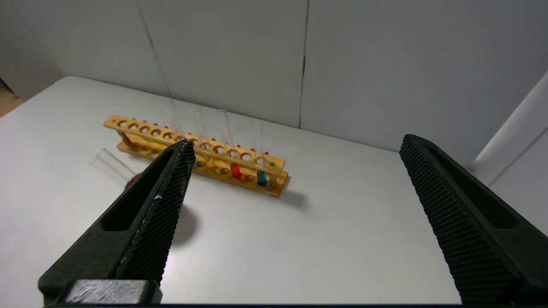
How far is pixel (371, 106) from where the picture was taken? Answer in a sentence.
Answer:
I'd estimate 23.4 inches.
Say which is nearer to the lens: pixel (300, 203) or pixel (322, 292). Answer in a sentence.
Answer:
Pixel (322, 292) is in front.
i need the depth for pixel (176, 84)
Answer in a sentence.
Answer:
Its depth is about 30.0 inches.
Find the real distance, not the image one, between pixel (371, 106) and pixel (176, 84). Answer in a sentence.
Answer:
It's about 20.2 inches.
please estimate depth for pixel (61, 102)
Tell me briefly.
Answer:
31.8 inches from the camera.
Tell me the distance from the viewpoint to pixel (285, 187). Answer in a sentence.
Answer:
Its depth is about 23.6 inches.
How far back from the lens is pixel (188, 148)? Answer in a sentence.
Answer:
The camera is 4.7 inches from pixel (188, 148).
